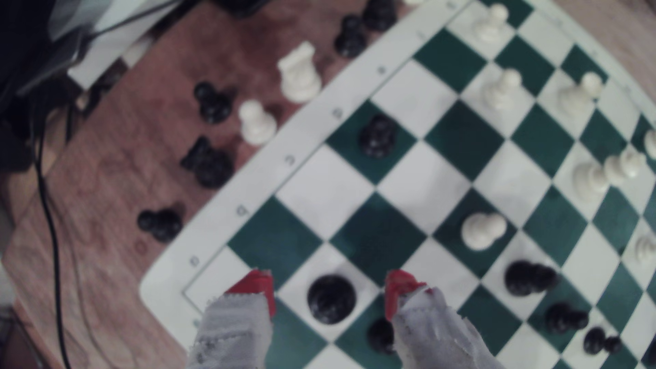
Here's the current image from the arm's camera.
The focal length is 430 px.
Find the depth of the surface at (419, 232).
About 21.3 centimeters
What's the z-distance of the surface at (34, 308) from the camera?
About 20.1 centimeters
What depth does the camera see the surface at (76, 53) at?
About 23.2 centimeters
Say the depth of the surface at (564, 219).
About 21.5 centimeters
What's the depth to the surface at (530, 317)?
About 20.3 centimeters
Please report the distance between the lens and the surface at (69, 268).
About 20.7 centimeters
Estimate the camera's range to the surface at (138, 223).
About 18.4 centimeters
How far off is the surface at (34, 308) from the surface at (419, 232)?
About 26.3 centimeters
